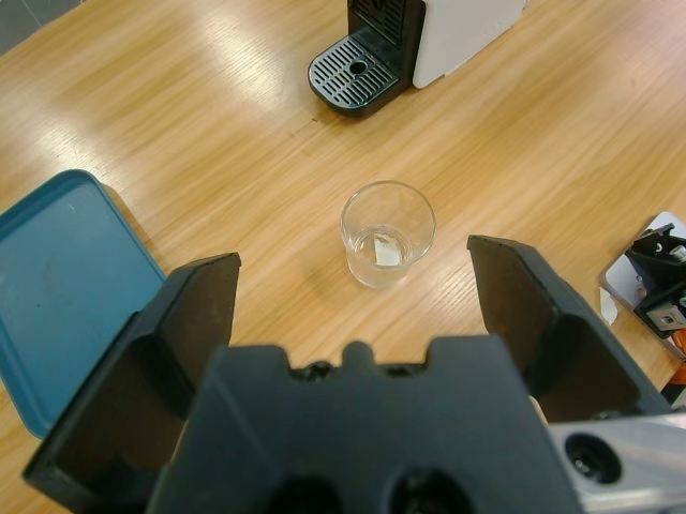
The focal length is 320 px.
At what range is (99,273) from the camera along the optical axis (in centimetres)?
31.5

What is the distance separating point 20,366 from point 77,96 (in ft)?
1.016

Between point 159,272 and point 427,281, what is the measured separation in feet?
0.857

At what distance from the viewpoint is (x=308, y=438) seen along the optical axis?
0.045 meters

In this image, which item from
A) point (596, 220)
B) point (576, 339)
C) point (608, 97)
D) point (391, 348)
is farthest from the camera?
point (608, 97)

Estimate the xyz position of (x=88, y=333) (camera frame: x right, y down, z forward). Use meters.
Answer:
(-0.250, 0.053, 0.301)

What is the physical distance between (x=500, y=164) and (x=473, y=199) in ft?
0.174

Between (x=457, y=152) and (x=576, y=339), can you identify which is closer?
(x=576, y=339)

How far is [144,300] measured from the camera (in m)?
0.307

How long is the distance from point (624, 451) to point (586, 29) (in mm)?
547

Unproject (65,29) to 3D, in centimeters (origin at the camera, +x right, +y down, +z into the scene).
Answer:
(-37.5, -32.8, 39.8)

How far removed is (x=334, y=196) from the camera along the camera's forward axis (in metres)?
0.335

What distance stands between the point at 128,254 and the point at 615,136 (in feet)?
1.765

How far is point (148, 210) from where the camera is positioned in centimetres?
33.2

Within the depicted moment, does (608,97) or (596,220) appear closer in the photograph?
(596,220)

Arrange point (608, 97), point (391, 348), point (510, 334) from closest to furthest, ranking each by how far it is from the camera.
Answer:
point (510, 334) < point (391, 348) < point (608, 97)

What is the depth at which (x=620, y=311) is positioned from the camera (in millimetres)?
300

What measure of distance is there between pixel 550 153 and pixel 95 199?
489mm

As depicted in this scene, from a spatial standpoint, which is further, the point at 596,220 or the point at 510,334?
the point at 596,220

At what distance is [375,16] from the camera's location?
306 millimetres

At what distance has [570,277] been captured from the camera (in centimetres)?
31.2

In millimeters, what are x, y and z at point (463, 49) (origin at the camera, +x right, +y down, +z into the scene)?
(127, -255, 354)

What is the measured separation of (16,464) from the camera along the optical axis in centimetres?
27.2
